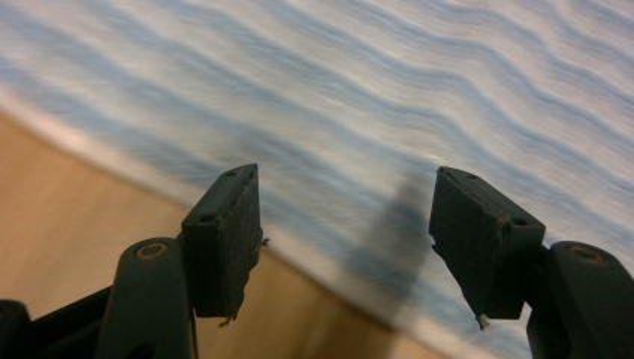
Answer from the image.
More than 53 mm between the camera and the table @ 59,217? Yep.
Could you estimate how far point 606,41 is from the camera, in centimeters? It's about 16.1 cm away.
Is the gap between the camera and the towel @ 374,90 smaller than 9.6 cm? Nope.
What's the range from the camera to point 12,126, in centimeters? Point 12,126 sits about 13.2 cm away.
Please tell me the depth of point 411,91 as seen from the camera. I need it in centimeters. That's 14.8 cm.
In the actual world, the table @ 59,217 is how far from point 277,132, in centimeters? It comes to 9.1 cm.
